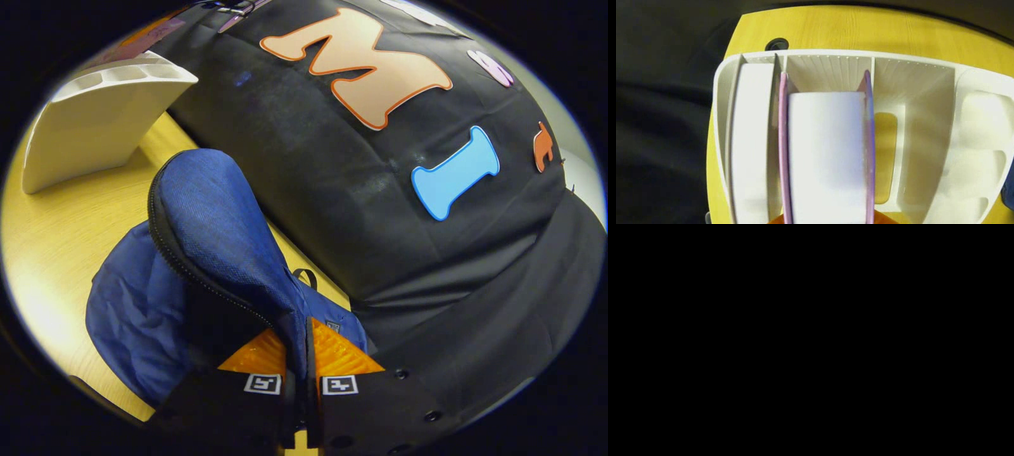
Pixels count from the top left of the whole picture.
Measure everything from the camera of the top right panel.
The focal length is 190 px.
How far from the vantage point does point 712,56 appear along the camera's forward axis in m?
0.488

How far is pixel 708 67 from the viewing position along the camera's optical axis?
0.513 metres

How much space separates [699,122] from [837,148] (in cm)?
71.3

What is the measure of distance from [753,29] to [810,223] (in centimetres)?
44.2

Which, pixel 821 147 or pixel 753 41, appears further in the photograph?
pixel 753 41

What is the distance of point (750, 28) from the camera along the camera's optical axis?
0.389 meters

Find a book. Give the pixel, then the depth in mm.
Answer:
(827,190), 75 mm

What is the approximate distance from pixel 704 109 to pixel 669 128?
16.4 centimetres

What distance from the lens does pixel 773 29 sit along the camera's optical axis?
37.8 cm

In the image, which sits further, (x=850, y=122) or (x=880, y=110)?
(x=880, y=110)

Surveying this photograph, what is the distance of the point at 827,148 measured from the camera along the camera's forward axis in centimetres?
8.0

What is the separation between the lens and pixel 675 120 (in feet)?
1.761

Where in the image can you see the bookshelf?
(973, 150)

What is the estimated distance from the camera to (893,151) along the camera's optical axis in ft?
1.032

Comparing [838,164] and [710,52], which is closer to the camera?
[838,164]

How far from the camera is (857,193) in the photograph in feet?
0.244

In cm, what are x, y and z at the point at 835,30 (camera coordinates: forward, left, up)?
(35.0, -3.7, 18.6)

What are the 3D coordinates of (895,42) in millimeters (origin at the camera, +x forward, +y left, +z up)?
(324, -151, 159)

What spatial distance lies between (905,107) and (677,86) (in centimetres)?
63.4
